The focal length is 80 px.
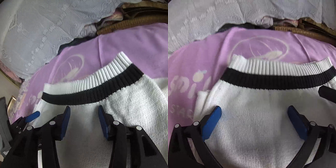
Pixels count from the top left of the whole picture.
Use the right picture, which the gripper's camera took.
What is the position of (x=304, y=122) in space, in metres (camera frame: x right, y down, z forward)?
(0.054, 0.040, 0.062)

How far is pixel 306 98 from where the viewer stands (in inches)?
4.07

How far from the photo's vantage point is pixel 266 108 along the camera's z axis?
0.336 ft

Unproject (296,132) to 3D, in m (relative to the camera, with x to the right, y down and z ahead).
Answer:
(0.056, 0.061, 0.076)

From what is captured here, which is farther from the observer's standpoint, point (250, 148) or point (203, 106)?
point (203, 106)

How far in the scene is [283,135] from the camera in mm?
76

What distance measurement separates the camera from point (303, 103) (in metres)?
0.100

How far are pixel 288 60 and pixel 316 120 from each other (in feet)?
0.471

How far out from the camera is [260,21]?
321mm

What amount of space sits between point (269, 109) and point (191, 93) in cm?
16.4

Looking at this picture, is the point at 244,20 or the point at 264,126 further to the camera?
the point at 244,20

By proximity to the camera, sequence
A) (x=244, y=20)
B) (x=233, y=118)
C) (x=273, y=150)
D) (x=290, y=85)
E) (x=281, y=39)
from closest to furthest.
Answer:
(x=273, y=150) → (x=233, y=118) → (x=290, y=85) → (x=281, y=39) → (x=244, y=20)

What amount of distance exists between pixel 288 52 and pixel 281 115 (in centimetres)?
15.7

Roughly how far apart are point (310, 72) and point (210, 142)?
0.209 metres

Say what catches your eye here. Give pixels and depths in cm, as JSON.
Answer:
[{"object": "small white knit sweater", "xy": [255, 113], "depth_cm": 9.8}, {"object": "purple printed cloth", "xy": [190, 67], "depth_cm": 18.1}]

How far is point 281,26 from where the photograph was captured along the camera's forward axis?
0.327 meters

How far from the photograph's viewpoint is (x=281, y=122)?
8.8cm

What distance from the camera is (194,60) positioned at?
195 millimetres
